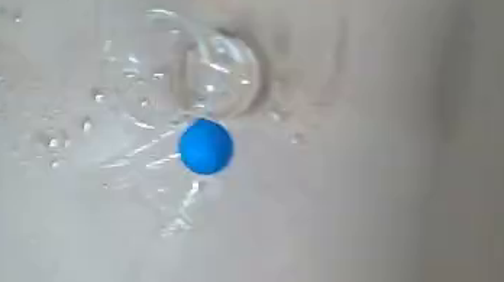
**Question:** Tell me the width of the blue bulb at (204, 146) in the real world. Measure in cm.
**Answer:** Approx. 3.2 cm.

